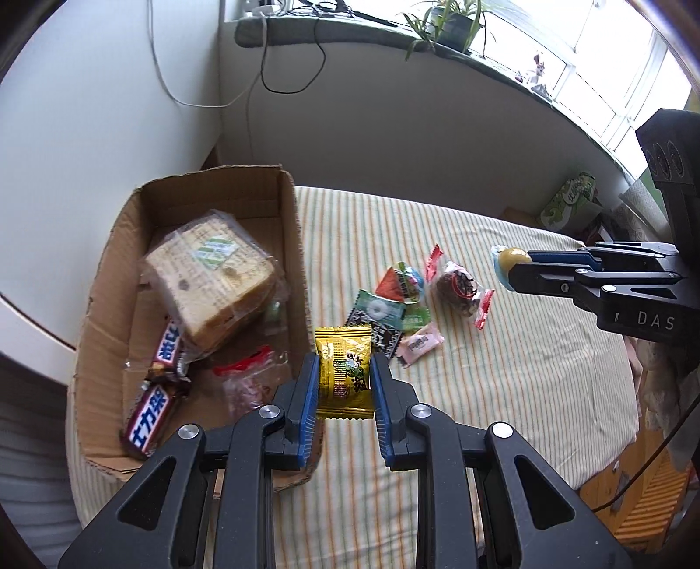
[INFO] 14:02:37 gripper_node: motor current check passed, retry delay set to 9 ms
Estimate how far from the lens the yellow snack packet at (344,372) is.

4.3 inches

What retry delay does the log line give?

9 ms

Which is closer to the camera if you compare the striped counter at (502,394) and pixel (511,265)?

pixel (511,265)

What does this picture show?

A robot gripper holds a small shiny packet above a striped tabletop, with an open box of packaged food on the left and more small packets on the table.

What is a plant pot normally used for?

It is used for holding soil and growing a plant.

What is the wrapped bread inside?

The wrapped bread is inside an open cardboard box.

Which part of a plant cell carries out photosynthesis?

The chloroplast

